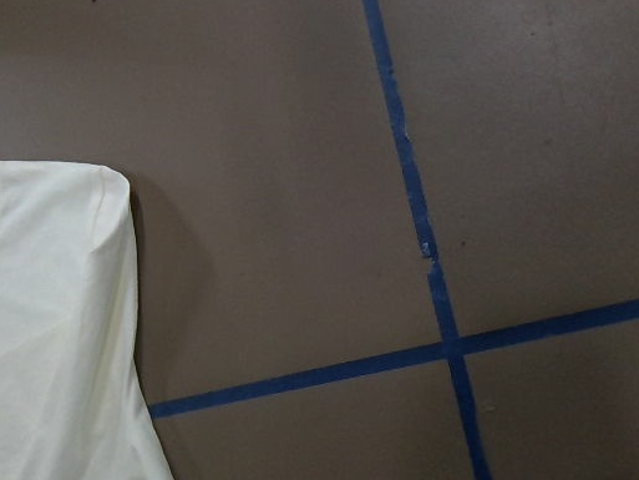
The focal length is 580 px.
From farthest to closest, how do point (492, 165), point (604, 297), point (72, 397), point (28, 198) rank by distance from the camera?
point (28, 198) > point (72, 397) > point (492, 165) > point (604, 297)

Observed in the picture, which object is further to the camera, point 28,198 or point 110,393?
point 28,198

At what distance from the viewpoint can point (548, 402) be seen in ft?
1.025

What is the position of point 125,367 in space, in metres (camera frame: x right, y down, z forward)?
(-0.132, 0.087, 0.399)

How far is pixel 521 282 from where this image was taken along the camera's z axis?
32.3cm

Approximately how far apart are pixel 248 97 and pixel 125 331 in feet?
0.599

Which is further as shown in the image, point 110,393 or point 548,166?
point 110,393

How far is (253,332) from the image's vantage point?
38.1 centimetres

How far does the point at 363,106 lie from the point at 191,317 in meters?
0.184

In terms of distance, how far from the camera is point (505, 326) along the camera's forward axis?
0.324m

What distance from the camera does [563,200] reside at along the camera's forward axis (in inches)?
12.58

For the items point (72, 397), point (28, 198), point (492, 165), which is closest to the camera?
point (492, 165)

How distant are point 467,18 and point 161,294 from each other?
0.900 ft

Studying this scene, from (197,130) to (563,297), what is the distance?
0.268 meters

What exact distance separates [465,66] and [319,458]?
0.255 m

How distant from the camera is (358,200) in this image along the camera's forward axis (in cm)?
36.4

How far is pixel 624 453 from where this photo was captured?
297 mm

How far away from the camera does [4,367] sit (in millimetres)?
452

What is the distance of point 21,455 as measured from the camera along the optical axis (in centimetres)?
43.2

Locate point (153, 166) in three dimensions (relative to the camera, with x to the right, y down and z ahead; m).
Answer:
(-0.121, -0.054, 0.425)

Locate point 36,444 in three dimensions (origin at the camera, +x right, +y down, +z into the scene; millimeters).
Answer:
(-202, 146, 421)

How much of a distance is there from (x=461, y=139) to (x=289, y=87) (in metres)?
0.124

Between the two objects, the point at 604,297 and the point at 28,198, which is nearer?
the point at 604,297
